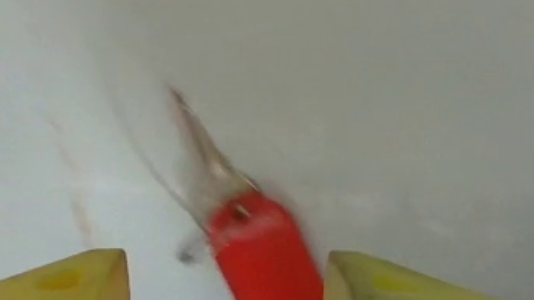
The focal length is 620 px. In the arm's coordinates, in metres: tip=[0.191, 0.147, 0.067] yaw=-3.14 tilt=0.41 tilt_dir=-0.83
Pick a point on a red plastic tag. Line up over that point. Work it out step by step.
Red plastic tag: at (259, 247)
Going straight down, the gripper lands at: (293, 166)
Gap right in the picture ≈ -0.007 m
Gap up in the picture ≈ -0.019 m
Picture right, in the arm's axes = (cos(yaw), sin(yaw)) = (cos(-3.14), sin(-3.14)) = (-1.000, -0.002)
Picture up, in the arm's axes = (-sin(yaw), cos(yaw)) = (0.002, -1.000)
Move = gap right × picture right + gap up × picture up = -0.007 × (-1.000, -0.002) + (-0.019) × (0.002, -1.000) = (0.007, 0.019) m
New position = tip + move = (0.191, 0.147) + (0.007, 0.019) = (0.198, 0.166) m
Distance to move = √(0.007² + 0.019²) = 0.02025 m
Lined up already (within 0.02 m)? 0.02025 ≥ 0.02, so no
